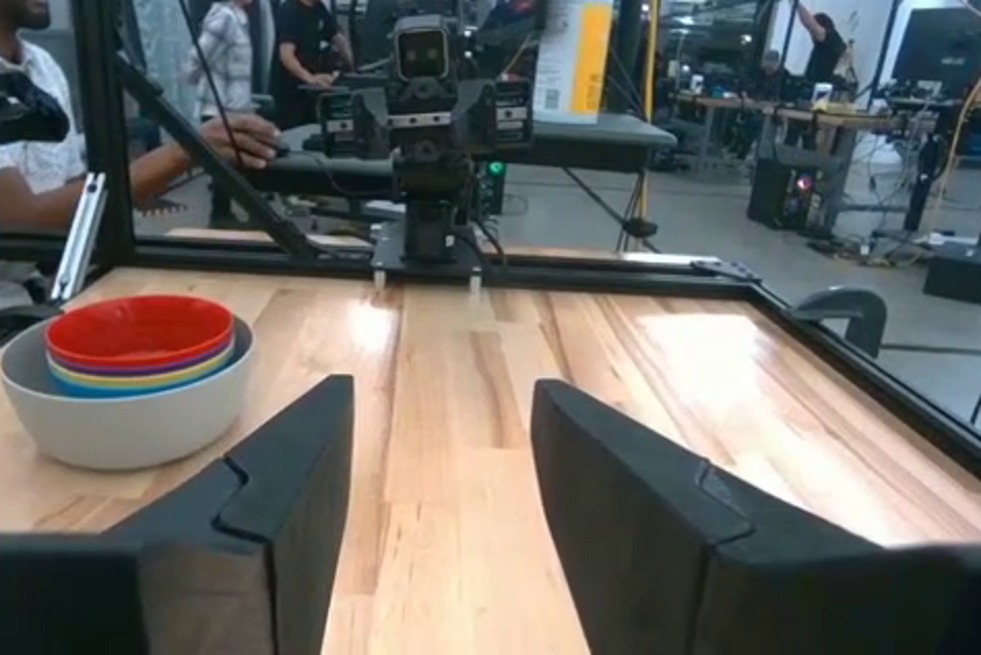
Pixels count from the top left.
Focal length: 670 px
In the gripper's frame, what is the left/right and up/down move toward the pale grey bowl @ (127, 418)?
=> Left 17.3 centimeters, down 16.2 centimeters
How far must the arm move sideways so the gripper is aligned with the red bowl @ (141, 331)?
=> Left 20.2 centimeters
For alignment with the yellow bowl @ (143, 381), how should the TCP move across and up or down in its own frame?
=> Left 16.6 centimeters, down 14.5 centimeters
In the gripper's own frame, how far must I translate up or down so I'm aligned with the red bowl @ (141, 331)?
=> Down 15.4 centimeters
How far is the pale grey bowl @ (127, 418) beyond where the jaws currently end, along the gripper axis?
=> Around 25.7 centimeters
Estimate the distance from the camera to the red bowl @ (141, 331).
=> Around 50.7 centimeters
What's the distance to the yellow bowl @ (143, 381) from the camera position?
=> Around 41.5 centimeters
